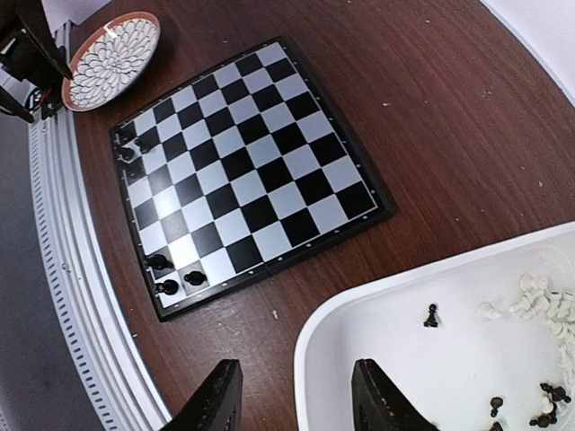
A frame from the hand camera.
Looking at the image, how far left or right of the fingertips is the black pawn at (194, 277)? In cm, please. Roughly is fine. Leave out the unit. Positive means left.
11
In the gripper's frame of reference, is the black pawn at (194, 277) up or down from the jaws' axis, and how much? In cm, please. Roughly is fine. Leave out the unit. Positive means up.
-10
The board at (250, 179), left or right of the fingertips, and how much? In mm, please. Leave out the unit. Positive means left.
48
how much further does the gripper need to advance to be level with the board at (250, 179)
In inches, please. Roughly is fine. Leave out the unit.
10
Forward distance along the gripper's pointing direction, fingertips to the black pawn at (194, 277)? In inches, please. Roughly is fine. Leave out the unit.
8
